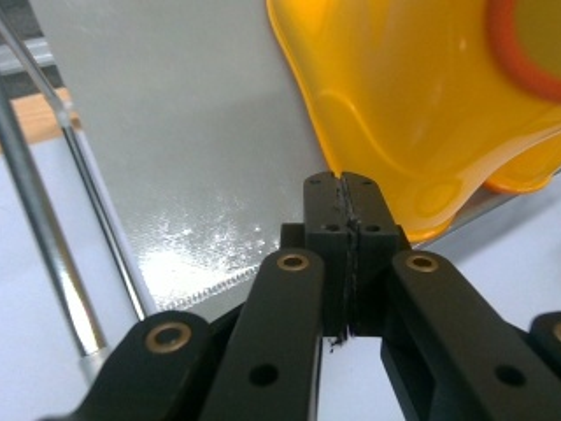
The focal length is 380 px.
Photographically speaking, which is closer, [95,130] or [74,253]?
[95,130]

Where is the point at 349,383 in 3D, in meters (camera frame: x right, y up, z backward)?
(0.063, -0.156, -0.339)

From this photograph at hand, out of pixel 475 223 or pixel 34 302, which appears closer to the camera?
pixel 34 302

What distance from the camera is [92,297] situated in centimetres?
32.8

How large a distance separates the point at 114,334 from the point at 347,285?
291 millimetres

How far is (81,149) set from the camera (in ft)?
1.206

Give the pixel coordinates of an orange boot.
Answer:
(397,97)

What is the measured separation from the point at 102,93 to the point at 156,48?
0.042 meters

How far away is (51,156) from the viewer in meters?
0.359

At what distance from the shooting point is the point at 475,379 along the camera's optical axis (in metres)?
0.048

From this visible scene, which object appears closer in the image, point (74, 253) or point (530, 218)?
point (74, 253)

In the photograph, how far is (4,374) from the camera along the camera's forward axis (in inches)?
12.10

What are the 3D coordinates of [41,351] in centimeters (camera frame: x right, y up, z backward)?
(-18.8, -11.2, -31.5)

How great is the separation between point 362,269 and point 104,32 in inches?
8.12

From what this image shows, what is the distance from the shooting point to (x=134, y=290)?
13.18 inches

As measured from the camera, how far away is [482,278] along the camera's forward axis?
1.289 feet

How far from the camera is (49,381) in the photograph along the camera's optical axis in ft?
1.018

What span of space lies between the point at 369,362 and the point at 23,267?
30.9 centimetres
